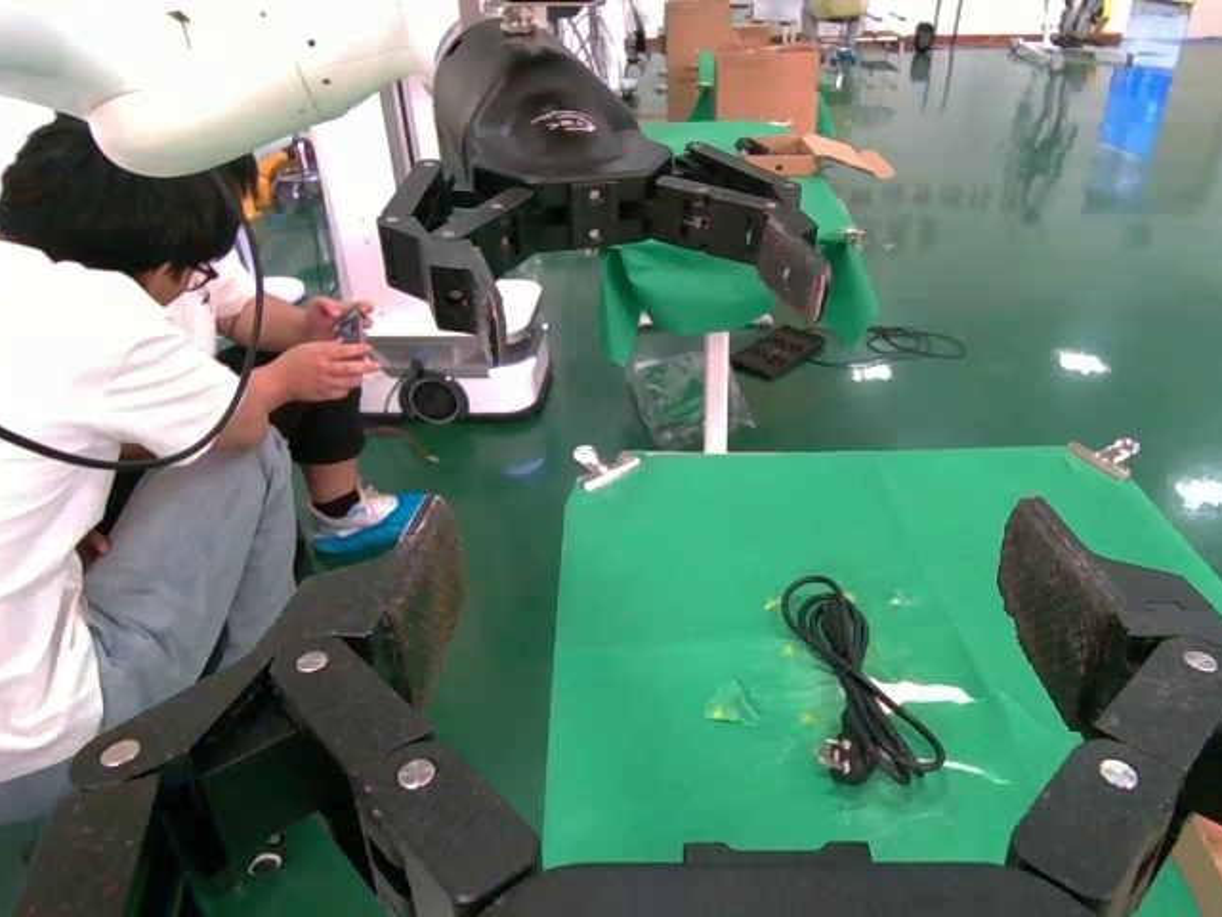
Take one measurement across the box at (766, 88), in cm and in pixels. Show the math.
Real span ≈ 31.2 cm
Opposite edges: (718, 88), (818, 88)
Span in the image = 818 - 718 = 100 px
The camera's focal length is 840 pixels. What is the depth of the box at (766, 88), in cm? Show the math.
Depth = focal length · real span / span in the image = 840 · 31.2 / 100 = 262.1 cm
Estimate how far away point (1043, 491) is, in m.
0.82
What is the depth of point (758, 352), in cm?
251.3
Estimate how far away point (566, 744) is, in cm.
58.7
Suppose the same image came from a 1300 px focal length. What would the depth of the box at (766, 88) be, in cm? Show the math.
Depth = focal length · real span / span in the image = 1300 · 31.2 / 100 = 405.6 cm
